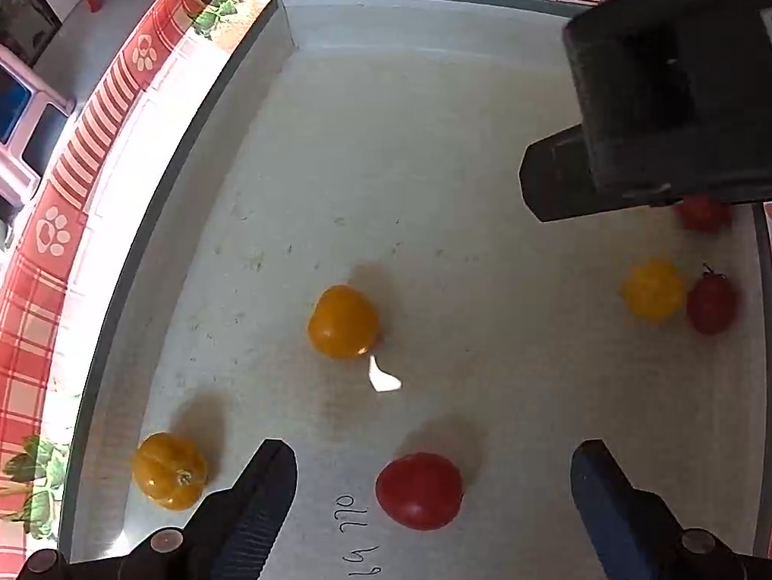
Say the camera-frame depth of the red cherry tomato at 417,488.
~4.7 inches

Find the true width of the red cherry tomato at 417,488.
~0.9 inches

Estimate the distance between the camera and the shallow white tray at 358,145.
~7.0 inches

